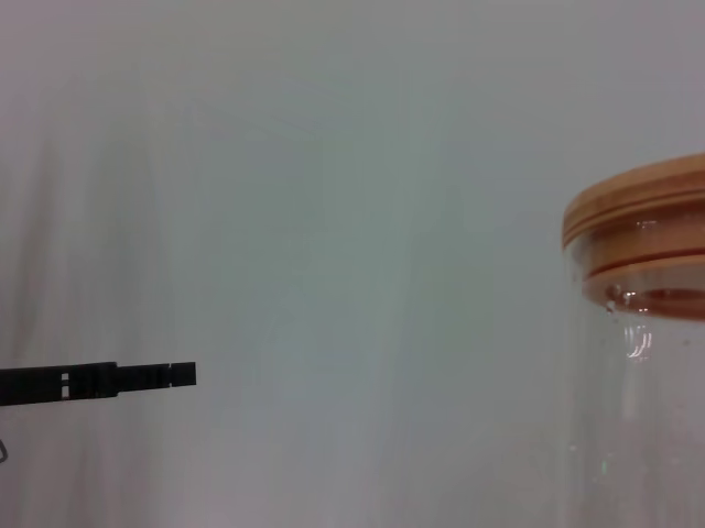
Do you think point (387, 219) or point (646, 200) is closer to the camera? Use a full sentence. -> Looking at point (387, 219) and point (646, 200), the camera sits closer to point (646, 200).
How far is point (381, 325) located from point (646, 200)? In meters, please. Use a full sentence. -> A straight line from point (381, 325) to point (646, 200) would be 0.177 m long.
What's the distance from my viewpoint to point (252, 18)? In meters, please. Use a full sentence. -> In camera coordinates, point (252, 18) has a depth of 0.410 m.
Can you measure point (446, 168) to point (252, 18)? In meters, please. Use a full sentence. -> Between point (446, 168) and point (252, 18), the distance is 0.150 m.
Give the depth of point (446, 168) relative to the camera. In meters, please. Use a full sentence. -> From the viewpoint of this photo, point (446, 168) is 0.395 m away.
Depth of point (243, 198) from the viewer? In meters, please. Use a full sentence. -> From the viewpoint of this photo, point (243, 198) is 0.391 m away.
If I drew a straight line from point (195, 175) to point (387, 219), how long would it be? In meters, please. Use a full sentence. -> The distance separating point (195, 175) and point (387, 219) is roughly 0.115 m.
